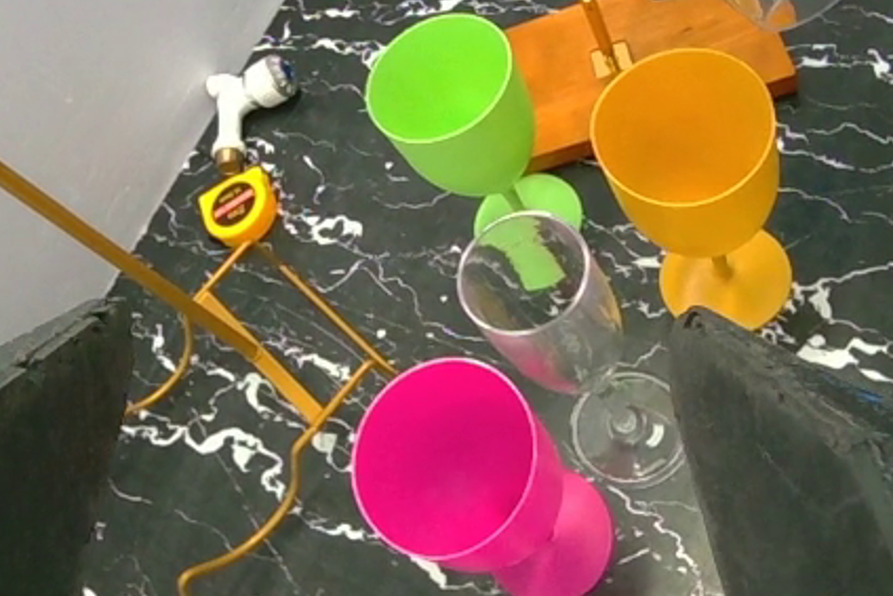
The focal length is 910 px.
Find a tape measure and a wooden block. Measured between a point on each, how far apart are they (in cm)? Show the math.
Tape measure: pixel (239, 205), depth ~ 70.4 cm
Wooden block: pixel (691, 20), depth ~ 61.7 cm
Offset across the image ~ 34.6 cm
Depth offset = 70.4 - 61.7 = 8.7 cm
Straight-line distance = sqrt(offset across the image**2 + depth offset**2) = sqrt(34.6**2 + 8.7**2) = 35.7 cm
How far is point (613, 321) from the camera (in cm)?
38.6
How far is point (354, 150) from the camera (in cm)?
70.8
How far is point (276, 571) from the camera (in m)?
0.562
